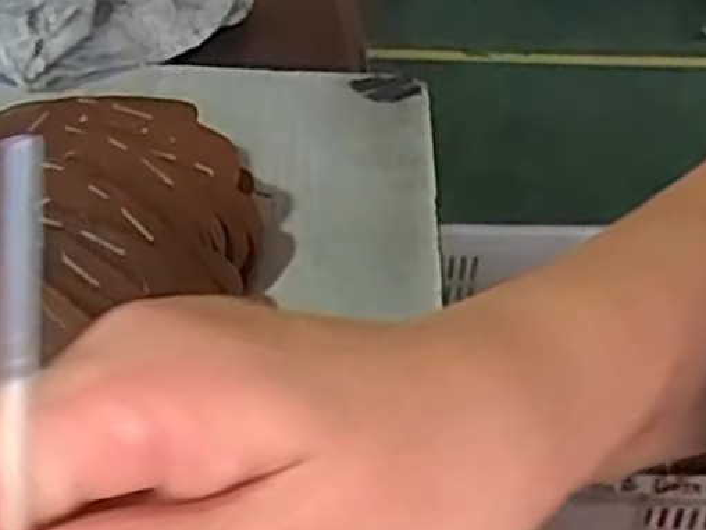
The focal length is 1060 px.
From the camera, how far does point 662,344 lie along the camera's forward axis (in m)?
0.24

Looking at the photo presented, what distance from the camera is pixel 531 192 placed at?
83.67 inches

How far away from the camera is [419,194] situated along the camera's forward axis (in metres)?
0.40

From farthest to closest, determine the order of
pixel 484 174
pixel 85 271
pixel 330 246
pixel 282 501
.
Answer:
1. pixel 484 174
2. pixel 330 246
3. pixel 85 271
4. pixel 282 501

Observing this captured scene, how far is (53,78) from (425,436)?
1.137ft

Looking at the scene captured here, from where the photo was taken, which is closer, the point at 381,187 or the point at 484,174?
the point at 381,187

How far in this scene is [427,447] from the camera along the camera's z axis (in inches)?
7.08

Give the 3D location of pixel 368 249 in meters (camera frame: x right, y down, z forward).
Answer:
(0.005, -0.005, 0.372)

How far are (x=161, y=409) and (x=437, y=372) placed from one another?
0.05 m

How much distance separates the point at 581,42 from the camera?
264.4 centimetres

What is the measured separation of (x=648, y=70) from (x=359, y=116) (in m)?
2.05

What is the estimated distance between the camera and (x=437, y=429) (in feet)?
0.60

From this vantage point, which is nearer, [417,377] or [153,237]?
[417,377]

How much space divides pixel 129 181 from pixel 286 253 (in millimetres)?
60

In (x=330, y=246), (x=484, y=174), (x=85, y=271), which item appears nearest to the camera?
(x=85, y=271)

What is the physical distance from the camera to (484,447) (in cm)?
18.8

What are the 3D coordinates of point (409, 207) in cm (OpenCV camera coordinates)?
(2.0, -2.1, 39.2)

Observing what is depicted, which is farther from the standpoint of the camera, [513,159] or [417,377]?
[513,159]

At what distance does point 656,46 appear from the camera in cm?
251.6

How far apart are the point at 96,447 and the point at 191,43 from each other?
384 millimetres

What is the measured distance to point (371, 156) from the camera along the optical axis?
0.43 metres

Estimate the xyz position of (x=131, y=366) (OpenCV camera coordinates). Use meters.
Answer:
(-0.035, 0.016, 0.165)
